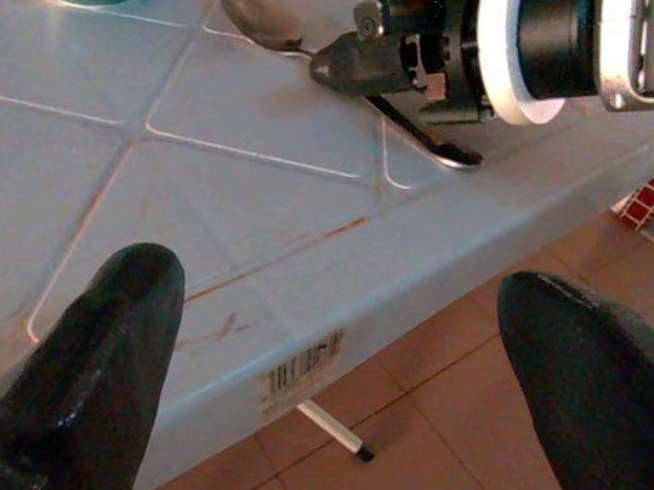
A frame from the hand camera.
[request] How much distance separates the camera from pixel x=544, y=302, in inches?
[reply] Close to 3.4 in.
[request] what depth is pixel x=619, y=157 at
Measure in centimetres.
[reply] I'd say 22.2 cm.
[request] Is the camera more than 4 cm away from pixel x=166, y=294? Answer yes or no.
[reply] yes
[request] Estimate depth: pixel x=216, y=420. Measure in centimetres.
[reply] About 13.9 cm from the camera.
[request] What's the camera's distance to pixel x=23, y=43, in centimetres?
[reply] About 25.5 cm from the camera.
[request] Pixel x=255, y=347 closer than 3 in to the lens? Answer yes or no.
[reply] no
